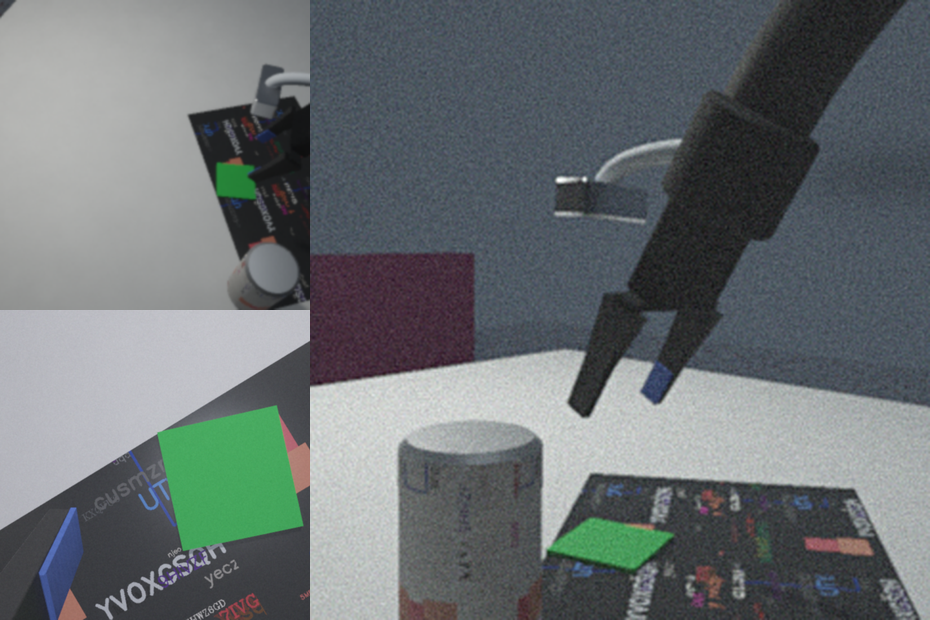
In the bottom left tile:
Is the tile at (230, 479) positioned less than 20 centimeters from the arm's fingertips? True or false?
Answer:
True
